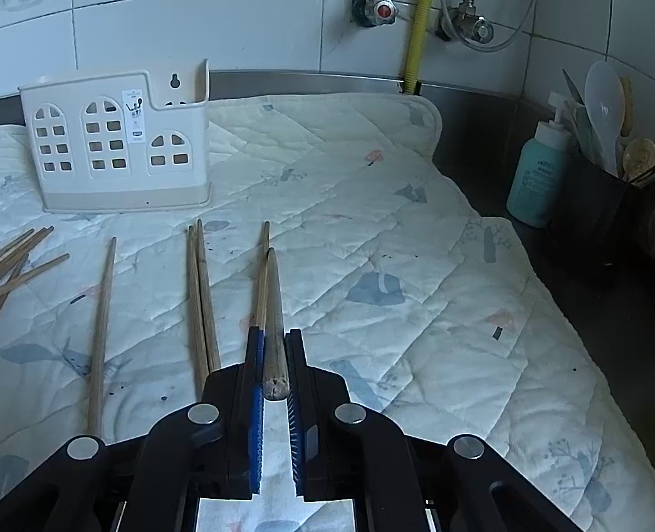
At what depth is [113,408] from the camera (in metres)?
0.182

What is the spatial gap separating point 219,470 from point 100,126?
0.339 meters

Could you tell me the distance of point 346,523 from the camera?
15.2cm

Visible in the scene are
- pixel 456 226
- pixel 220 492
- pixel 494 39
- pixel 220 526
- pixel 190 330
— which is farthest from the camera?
pixel 494 39

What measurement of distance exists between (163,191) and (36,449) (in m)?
0.269

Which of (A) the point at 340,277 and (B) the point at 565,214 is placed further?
(B) the point at 565,214

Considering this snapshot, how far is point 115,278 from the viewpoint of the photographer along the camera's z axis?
268 millimetres

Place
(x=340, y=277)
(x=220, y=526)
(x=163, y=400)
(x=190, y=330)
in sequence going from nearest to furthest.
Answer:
(x=220, y=526) < (x=163, y=400) < (x=190, y=330) < (x=340, y=277)

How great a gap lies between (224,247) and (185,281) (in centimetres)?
5.3

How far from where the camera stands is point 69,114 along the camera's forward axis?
279 mm

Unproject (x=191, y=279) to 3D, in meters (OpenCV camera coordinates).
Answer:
(-0.100, 0.011, 0.273)

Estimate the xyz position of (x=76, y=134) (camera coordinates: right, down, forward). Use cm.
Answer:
(-23.4, -12.4, 29.2)

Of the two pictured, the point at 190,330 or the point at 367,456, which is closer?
the point at 367,456

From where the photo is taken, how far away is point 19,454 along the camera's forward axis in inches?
5.54

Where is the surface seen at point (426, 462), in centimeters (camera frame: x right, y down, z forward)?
(2.2, 4.1, 7.2)

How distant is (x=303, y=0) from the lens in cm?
40.0

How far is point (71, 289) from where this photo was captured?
25.1 centimetres

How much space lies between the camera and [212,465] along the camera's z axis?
0.066m

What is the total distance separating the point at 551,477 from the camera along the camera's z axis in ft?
0.562

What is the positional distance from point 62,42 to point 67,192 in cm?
24.0

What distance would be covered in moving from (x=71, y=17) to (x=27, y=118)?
19.6 cm

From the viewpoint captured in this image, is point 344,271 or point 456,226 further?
point 456,226

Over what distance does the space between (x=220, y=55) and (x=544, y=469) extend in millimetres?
527
